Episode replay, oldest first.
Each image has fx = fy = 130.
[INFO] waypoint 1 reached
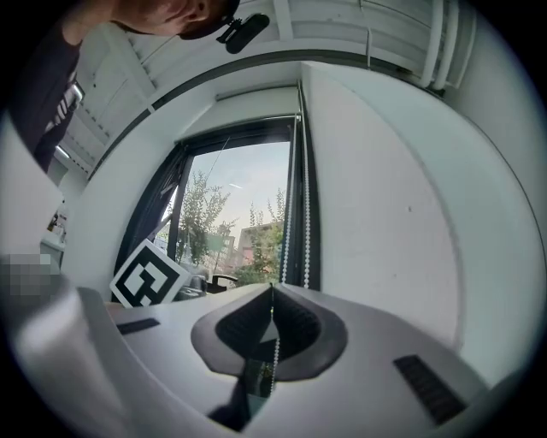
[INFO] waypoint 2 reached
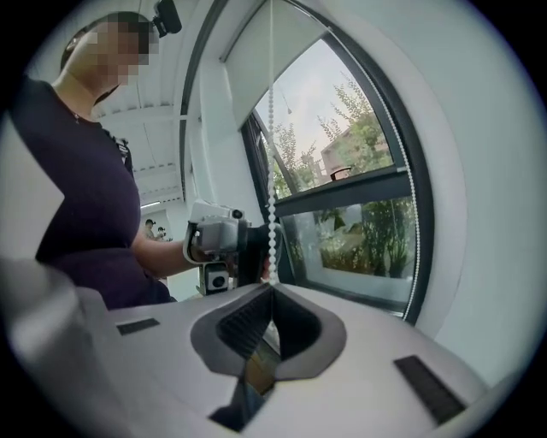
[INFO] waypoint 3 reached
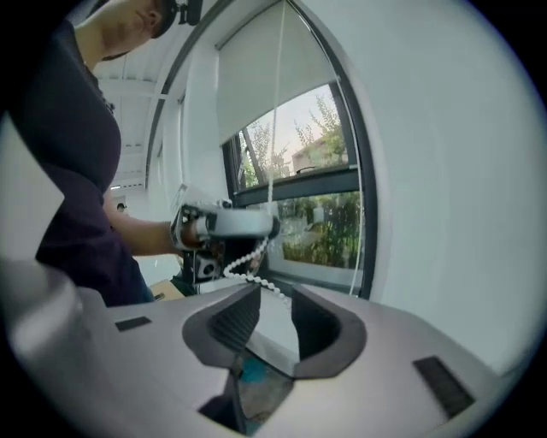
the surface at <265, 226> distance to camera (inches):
4.9
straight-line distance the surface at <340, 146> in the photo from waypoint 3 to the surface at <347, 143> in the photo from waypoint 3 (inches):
9.0
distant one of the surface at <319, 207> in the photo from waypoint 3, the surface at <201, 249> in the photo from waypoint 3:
surface at <319, 207> in the photo from waypoint 3
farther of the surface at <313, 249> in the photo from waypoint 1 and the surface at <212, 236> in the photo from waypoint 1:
surface at <212, 236> in the photo from waypoint 1
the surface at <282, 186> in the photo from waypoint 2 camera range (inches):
35.7
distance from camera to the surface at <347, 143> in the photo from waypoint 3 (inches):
15.4
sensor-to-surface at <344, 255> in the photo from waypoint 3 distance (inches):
27.5
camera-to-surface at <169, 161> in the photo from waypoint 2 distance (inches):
93.0
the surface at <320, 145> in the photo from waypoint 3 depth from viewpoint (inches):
25.1
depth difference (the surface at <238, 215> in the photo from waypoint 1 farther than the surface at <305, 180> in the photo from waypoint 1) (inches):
9.7
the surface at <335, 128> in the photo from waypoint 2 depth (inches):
20.8
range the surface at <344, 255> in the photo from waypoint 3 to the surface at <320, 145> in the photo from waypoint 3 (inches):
25.5
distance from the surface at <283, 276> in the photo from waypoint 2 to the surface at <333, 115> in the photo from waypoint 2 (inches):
40.5
